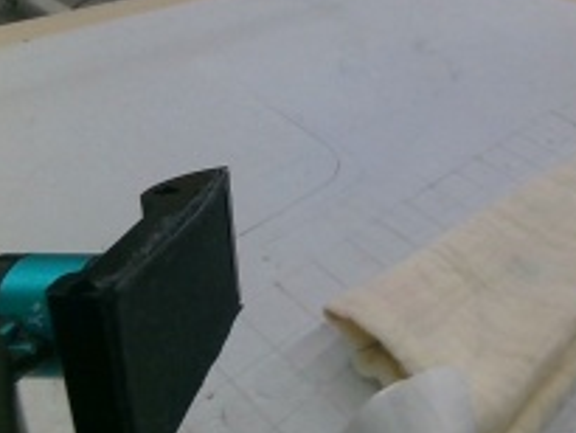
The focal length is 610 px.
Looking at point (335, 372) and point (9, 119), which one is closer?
point (335, 372)

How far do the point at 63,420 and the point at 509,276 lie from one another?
0.162 meters

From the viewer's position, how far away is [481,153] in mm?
320

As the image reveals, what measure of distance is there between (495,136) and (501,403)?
0.611 ft

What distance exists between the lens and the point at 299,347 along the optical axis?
229mm

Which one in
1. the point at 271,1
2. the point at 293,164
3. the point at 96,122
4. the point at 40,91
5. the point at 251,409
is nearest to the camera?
the point at 251,409

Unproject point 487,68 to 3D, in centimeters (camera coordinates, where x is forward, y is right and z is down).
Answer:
(39.7, 13.6, -10.1)

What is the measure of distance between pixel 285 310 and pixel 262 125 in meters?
0.132

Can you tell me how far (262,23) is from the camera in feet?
1.448

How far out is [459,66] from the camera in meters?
0.398

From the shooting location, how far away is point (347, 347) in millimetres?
228

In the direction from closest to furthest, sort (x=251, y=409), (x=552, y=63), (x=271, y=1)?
(x=251, y=409)
(x=552, y=63)
(x=271, y=1)

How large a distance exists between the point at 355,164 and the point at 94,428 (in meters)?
0.250

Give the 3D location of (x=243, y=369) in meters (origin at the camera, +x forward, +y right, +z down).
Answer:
(0.223, -0.014, 0.053)

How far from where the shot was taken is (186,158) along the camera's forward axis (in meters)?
0.316

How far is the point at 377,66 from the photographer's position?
0.396 m

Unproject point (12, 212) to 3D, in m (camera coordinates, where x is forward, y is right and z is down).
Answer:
(0.288, -0.115, -0.003)

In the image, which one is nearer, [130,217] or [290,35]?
[130,217]

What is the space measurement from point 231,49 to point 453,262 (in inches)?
9.38

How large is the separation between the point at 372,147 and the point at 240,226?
89mm

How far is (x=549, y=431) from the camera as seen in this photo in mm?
199

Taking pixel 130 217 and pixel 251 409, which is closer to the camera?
pixel 251 409

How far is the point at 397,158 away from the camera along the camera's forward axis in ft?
1.040
